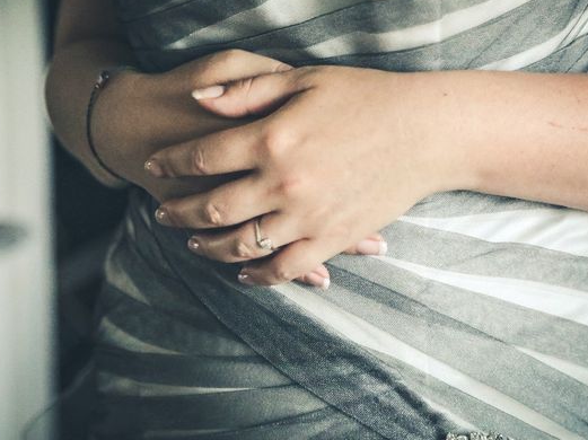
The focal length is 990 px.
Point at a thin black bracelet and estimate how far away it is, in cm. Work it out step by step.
Location: (90, 107)
Endpoints: (102, 168), (104, 70)
Size in the image = sqrt((104 - 102)**2 + (168 - 70)**2) = 98 px
Real size ~ 5.5 cm
Depth = focal length * real size / size in the image = 990 * 5.5 / 98 = 55.6 cm
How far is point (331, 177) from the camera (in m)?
0.46
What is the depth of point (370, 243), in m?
0.48
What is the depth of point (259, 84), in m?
0.48
